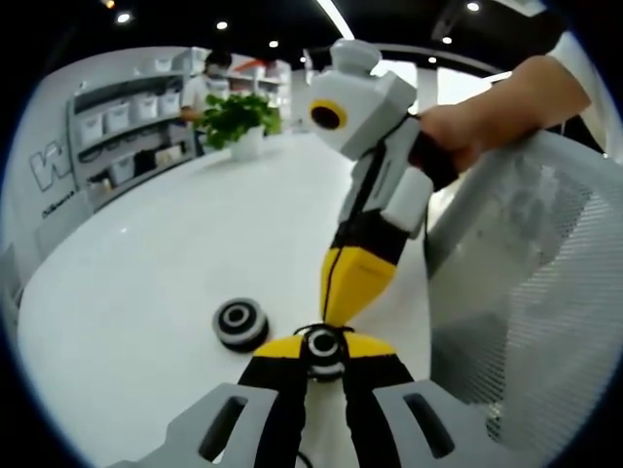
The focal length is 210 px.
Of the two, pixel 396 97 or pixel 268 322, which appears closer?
pixel 396 97

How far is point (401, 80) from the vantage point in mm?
100

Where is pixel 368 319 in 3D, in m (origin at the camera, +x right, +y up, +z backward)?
(0.041, -0.064, -0.154)

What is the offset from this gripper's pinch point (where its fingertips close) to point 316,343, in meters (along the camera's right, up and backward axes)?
(-0.004, -0.006, -0.002)

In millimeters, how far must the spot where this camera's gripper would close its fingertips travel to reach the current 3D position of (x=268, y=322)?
61

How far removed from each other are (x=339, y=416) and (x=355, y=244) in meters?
0.107

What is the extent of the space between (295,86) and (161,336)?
5.540m

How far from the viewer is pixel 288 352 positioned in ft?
0.282

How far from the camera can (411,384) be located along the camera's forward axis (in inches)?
2.20

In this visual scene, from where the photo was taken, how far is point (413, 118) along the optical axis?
4.05 inches

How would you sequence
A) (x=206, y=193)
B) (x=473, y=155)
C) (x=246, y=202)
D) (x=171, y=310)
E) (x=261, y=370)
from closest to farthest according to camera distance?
(x=261, y=370) → (x=473, y=155) → (x=171, y=310) → (x=246, y=202) → (x=206, y=193)

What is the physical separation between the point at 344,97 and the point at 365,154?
2.06 inches

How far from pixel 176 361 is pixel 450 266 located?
0.908 ft

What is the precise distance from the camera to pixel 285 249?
0.240m

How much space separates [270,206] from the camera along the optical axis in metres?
0.346

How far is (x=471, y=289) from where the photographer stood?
14.8cm

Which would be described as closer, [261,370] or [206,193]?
[261,370]

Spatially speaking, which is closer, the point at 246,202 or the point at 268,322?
the point at 268,322

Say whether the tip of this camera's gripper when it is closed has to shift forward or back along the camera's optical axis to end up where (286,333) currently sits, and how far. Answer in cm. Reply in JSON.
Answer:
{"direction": "forward", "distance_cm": 3.1}

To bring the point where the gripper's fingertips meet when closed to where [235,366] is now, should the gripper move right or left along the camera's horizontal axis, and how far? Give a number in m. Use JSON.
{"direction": "left", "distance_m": 0.064}

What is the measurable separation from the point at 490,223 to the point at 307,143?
1015mm

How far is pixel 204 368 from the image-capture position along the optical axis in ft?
0.384

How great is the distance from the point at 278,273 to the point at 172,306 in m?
0.121

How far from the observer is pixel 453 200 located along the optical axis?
214 mm

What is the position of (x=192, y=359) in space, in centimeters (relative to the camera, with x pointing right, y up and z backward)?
(-10.0, -9.6, -12.2)

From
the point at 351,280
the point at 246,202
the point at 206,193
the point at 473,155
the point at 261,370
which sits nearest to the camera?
the point at 261,370

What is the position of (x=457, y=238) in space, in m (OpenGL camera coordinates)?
(0.158, 0.001, -0.196)
